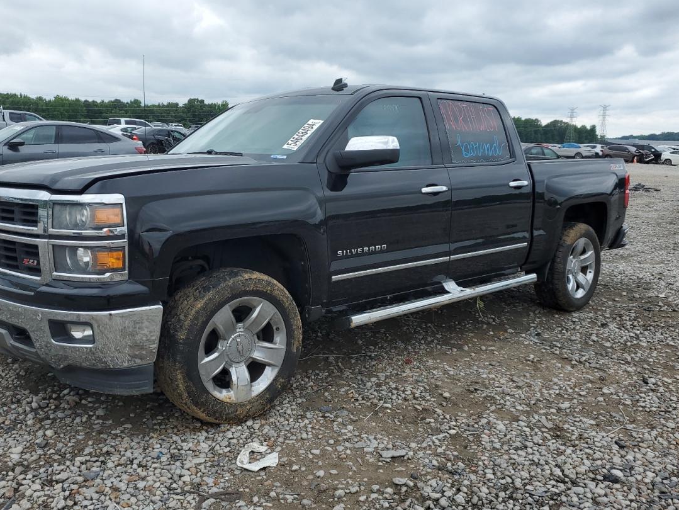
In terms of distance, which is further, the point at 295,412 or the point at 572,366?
the point at 572,366

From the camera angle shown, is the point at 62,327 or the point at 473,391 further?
the point at 473,391

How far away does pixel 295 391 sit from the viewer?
12.2ft

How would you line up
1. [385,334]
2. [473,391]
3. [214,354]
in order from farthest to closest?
[385,334] → [473,391] → [214,354]

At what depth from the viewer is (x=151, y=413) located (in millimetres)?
3363

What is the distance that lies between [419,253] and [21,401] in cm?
265

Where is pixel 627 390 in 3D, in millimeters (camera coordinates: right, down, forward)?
(1894, 889, 3952)

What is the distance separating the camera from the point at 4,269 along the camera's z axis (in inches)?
119

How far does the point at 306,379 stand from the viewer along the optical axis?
3896mm

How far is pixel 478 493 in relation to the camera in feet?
9.03

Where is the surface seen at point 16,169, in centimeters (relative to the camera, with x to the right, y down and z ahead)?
(-178, -47, 319)

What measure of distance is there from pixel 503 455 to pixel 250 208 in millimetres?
1846

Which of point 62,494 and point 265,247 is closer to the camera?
point 62,494

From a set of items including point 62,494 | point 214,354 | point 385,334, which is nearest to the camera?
point 62,494

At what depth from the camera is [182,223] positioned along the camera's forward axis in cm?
288

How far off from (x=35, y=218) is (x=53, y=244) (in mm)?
183

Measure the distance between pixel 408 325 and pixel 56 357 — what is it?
2.96 metres

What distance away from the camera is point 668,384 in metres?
4.06

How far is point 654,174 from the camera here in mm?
28602

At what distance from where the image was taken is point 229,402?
3190 millimetres

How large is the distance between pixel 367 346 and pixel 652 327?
2604 millimetres

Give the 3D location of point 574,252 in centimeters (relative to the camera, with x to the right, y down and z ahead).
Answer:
(216, -3, 548)

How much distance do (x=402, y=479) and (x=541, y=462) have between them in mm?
751
